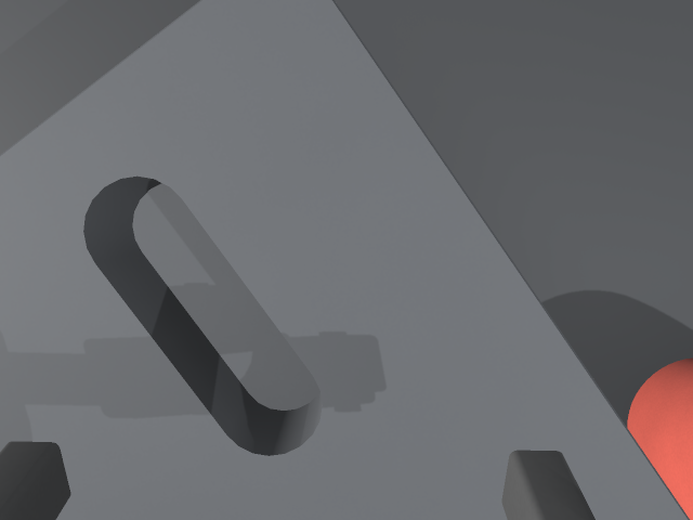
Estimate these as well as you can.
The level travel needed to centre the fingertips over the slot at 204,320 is 1.2 inches.
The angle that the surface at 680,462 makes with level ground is 84 deg.
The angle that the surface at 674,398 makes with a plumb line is 8 deg.
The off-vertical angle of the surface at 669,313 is 90 deg.
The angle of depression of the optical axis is 84 deg.
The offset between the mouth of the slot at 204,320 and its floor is 1.1 inches.
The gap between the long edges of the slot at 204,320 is 1.0 inches.
